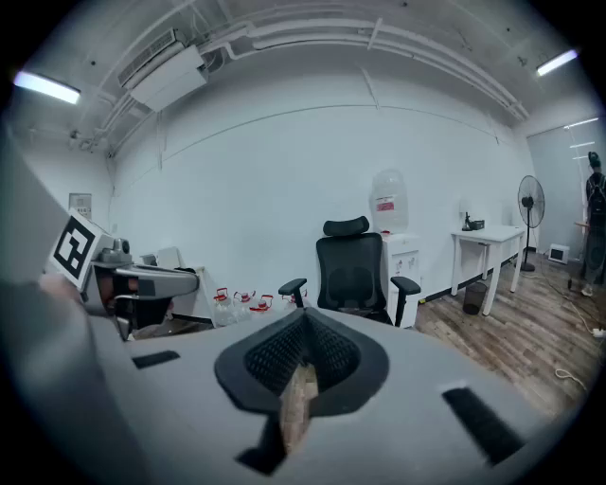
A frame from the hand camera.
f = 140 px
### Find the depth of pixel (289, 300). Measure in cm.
Looks like 108.5cm.

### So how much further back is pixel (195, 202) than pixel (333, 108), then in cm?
About 18.5cm further away.

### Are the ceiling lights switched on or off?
Switched on

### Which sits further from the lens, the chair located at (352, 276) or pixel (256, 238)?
Looks like pixel (256, 238).

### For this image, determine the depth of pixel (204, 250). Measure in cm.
About 131.4cm from the camera.

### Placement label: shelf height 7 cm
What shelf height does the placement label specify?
7 cm

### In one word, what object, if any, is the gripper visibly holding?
Nothing

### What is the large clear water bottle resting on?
The large clear water bottle is on top of a white water dispenser.

